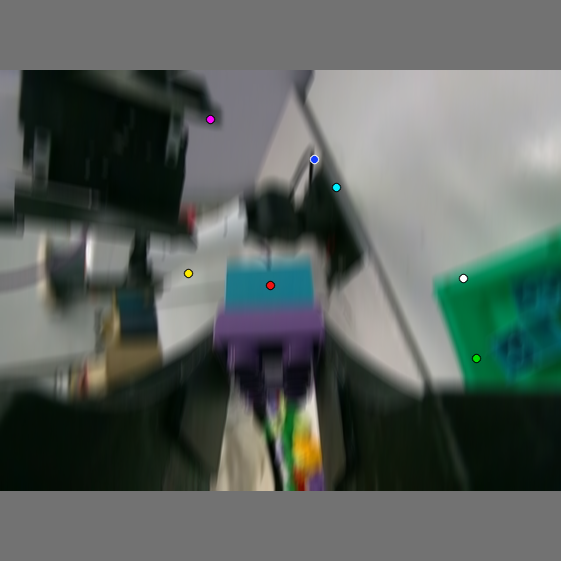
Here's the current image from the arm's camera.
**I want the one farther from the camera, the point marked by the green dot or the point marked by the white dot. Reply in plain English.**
The point marked by the green dot lies farther out.

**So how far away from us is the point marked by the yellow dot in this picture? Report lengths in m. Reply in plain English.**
2.621 metres, roughly.

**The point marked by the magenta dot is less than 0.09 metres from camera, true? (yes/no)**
No

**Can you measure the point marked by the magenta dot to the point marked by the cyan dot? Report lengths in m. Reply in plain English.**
Around 0.409 metres.

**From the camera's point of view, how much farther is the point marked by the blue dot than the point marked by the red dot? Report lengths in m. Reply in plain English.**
Depth difference is 0.497 metres.

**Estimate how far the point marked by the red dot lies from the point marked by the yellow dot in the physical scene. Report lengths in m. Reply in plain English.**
My estimate is 2.605 metres.

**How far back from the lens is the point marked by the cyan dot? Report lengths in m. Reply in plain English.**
The depth is 0.568 metres.

